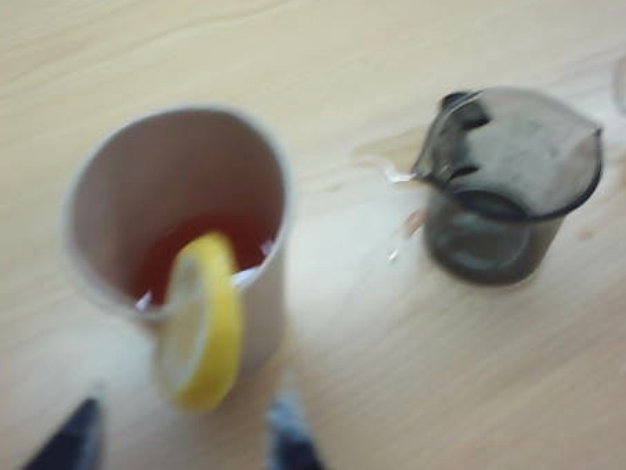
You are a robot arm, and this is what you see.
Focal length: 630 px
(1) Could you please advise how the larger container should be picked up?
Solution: Hold it gently around its sides and keep it upright so that the drink doesn't spill.
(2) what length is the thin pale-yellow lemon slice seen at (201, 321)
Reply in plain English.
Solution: Approximately 0.045 m.
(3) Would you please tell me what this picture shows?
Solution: It shows a pale cup of reddish drink with a lemon slice on its rim, next to a small dark see-through pouring cup on a wooden surface.
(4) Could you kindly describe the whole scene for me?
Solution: A light wood surface holds a pale tapered cup with a reddish drink in it and a lemon slice on its rim. To its right stands a small, smoky see-through vessel with a pouring lip. The tips of two dark gripper fingers show at the bottom, and the picture is rather blurry.
